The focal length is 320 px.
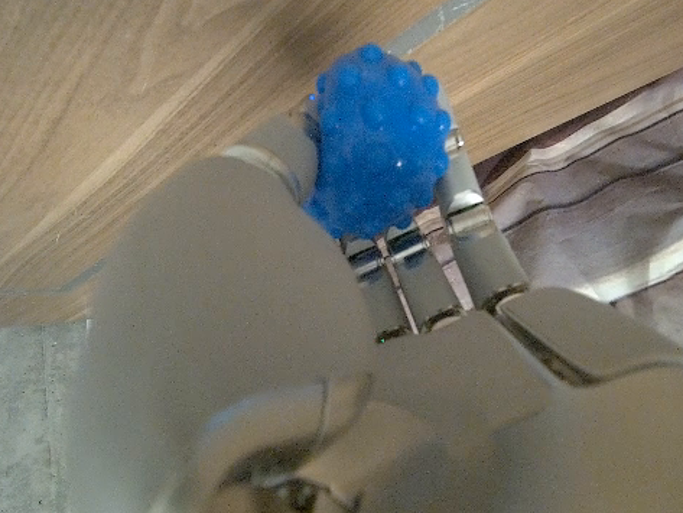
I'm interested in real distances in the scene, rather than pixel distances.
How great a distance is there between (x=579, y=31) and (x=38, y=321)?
0.886 metres

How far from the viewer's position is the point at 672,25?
0.856 ft

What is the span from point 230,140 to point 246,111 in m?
0.035

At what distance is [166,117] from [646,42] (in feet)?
1.330

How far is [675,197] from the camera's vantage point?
12.89 inches

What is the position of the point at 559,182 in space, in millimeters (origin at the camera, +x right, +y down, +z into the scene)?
(286, -88, 403)

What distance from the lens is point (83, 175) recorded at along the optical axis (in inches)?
10.80

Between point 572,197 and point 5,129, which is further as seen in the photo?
point 572,197

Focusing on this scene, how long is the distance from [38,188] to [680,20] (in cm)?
54.6

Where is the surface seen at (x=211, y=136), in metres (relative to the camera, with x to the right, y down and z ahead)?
(-0.101, -0.086, 0.264)

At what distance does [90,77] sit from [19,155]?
9.5cm

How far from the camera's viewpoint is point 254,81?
0.221 m

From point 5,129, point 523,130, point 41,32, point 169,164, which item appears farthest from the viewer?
point 523,130

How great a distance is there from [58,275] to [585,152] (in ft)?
2.317

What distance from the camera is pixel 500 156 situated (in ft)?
1.446

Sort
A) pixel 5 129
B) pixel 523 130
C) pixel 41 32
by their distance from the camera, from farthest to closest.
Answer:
pixel 523 130
pixel 5 129
pixel 41 32

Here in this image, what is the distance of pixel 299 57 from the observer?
0.211m

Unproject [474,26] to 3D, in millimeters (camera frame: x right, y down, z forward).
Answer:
(92, -144, 218)

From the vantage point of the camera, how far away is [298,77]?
22.6 centimetres

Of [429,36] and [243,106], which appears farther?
[243,106]

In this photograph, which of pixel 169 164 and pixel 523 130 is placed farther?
pixel 523 130

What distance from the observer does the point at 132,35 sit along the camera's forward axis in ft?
0.579

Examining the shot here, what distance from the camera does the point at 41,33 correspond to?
16.8 centimetres
